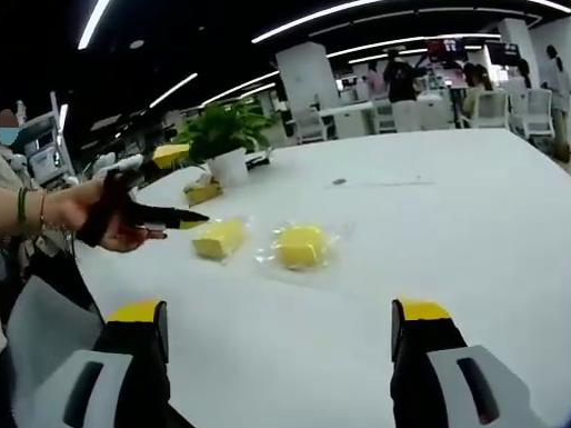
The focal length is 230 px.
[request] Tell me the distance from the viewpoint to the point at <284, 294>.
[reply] 30.9 cm
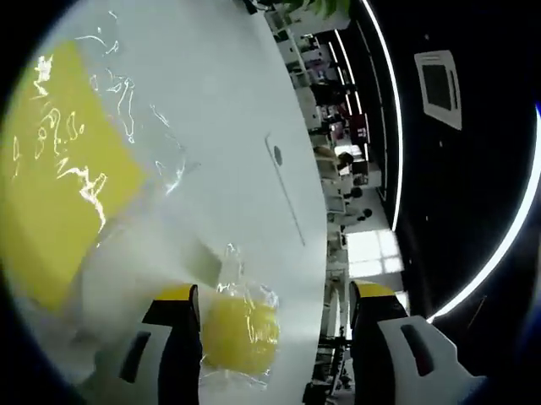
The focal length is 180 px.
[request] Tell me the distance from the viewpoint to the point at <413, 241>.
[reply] 330.2 cm
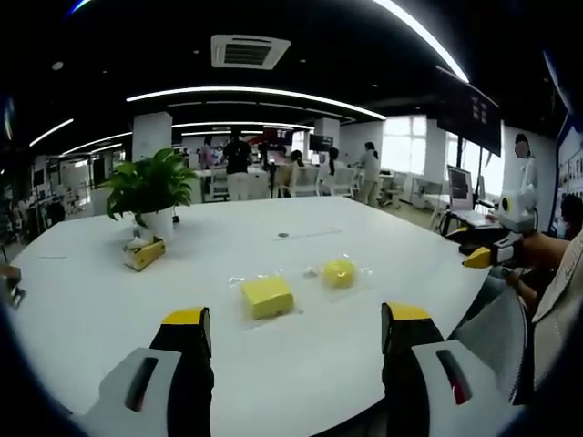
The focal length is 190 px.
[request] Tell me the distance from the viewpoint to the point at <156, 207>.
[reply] 50.2 cm
